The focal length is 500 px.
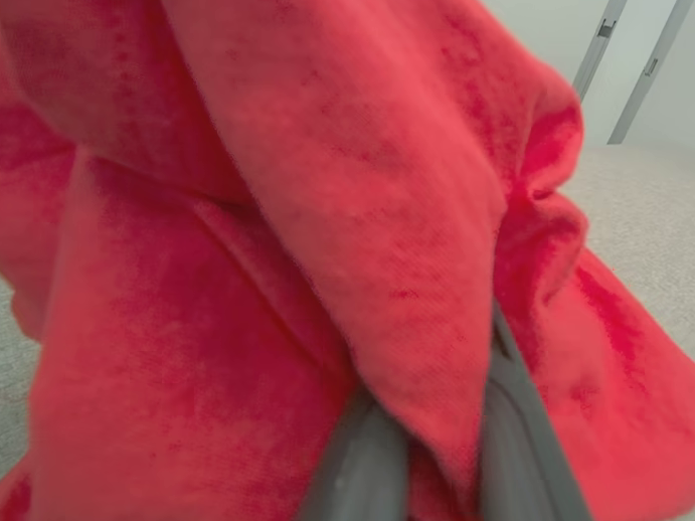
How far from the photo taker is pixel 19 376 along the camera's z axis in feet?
0.689

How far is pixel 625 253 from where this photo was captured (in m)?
0.336

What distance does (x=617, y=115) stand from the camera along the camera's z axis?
3.350 ft

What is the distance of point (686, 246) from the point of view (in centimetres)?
37.3

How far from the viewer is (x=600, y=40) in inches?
37.69

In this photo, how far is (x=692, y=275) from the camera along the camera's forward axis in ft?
1.093

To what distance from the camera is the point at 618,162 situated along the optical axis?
1.786ft

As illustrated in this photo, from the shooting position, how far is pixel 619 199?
433 mm

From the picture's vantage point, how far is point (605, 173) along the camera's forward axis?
19.53 inches
